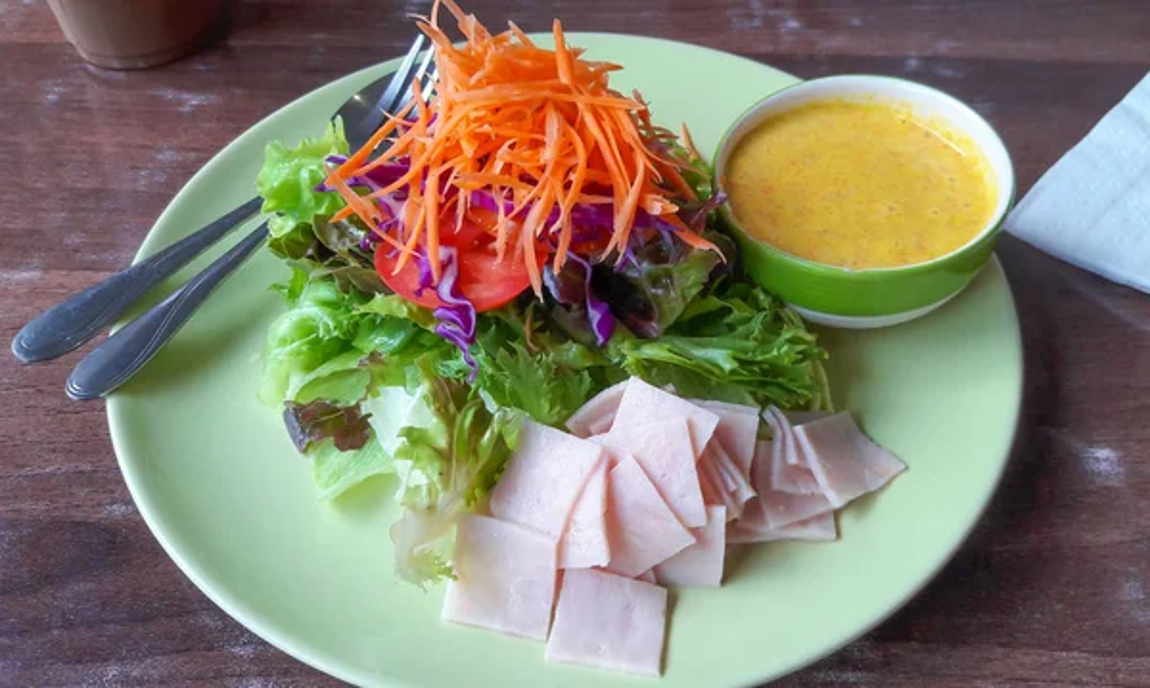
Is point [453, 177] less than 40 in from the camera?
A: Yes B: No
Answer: A
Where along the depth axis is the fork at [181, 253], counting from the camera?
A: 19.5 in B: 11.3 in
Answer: A
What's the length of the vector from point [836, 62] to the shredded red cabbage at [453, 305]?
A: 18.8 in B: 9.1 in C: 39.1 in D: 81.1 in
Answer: B
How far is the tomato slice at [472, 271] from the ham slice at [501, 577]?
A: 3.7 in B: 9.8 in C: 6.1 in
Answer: A
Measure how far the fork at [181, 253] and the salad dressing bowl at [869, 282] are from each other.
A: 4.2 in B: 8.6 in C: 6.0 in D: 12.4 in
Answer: B
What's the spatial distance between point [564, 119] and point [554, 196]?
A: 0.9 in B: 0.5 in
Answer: A
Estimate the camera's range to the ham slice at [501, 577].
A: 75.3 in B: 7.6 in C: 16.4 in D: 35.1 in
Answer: C
